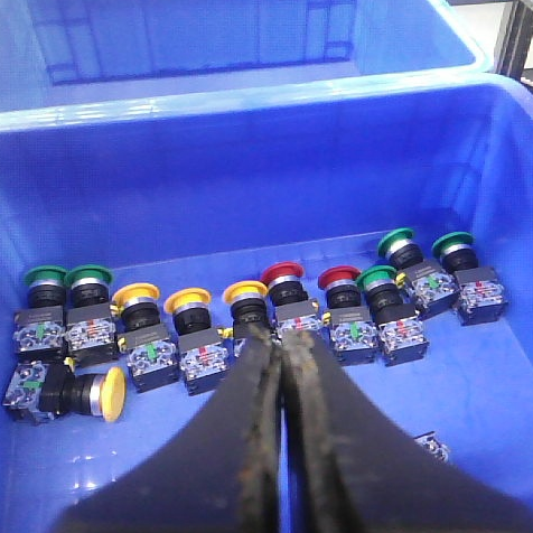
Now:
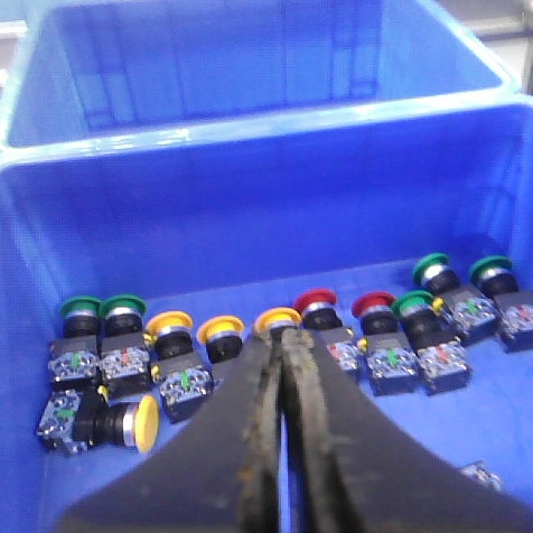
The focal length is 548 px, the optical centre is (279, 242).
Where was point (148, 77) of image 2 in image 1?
[114, 31]
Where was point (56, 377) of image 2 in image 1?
[22, 348]
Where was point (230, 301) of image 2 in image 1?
[196, 271]
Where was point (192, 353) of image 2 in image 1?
[158, 325]
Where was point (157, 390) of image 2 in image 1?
[123, 361]
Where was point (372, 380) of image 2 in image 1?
[334, 352]
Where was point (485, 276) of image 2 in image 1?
[447, 251]
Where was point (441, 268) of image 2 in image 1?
[406, 242]
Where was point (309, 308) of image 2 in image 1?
[276, 281]
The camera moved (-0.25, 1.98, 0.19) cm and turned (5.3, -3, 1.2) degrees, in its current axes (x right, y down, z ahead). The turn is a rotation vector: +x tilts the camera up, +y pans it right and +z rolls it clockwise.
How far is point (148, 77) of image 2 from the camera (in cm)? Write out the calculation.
Match in image 1: (114, 31)
Lens distortion: small
With the camera's turn undone = (114, 31) rotated by (-5.3, 3, -1.2) degrees = (146, 93)
Disparity in y = 93 − 77 = 16 px
Pixels from centre = 93 − 242 = -149 px
Depth = (focal length × move down − pixels from centre × move ahead) ÷ disparity = (548 × 1.98 − (-149) × 0.19) ÷ 16 = (1085.04 − (-28.31)) ÷ 16 = 1113.35 ÷ 16 = 69.6 cm
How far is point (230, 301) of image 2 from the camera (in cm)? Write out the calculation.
Match in image 1: (196, 271)
Lens distortion: small
With the camera's turn undone = (196, 271) rotated by (-5.3, 3, -1.2) degrees = (226, 323)
Disparity in y = 323 − 301 = 22 px
Pixels from centre = 323 − 242 = 81 px
Depth = (focal length × move down − pixels from centre × move ahead) ÷ disparity = (548 × 1.98 − 81 × 0.19) ÷ 22 = (1085.04 − 15.39) ÷ 22 = 1069.65 ÷ 22 = 48.6 cm
